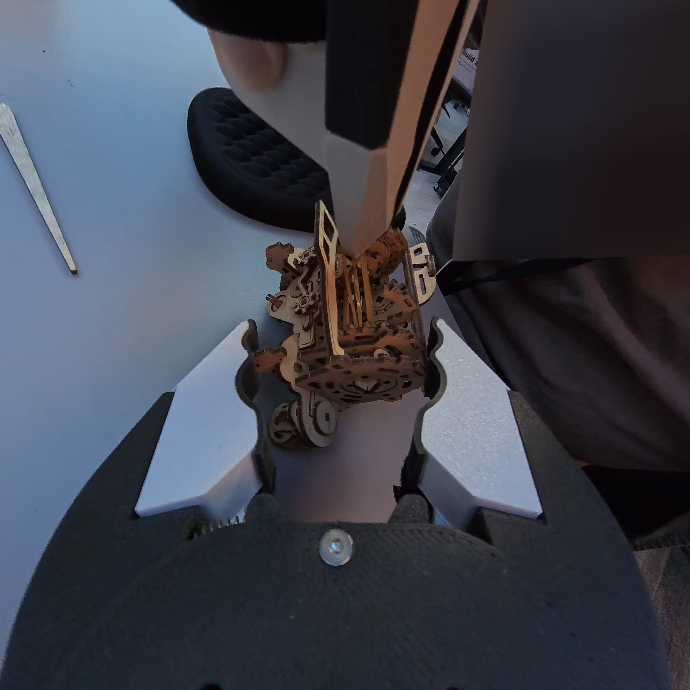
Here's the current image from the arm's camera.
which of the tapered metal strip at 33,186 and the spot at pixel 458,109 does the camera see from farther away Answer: The spot at pixel 458,109.
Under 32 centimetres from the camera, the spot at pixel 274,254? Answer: yes
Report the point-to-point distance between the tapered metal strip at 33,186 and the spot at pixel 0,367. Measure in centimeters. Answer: It's about 9.3 centimetres.
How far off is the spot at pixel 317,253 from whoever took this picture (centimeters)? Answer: 11.9 centimetres from the camera.
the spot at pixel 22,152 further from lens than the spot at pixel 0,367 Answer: yes
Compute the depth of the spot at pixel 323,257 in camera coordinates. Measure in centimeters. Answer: 11.7 centimetres, roughly.
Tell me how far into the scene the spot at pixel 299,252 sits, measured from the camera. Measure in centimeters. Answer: Around 14.9 centimetres.
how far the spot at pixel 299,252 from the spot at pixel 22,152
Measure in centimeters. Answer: It comes to 14.6 centimetres.
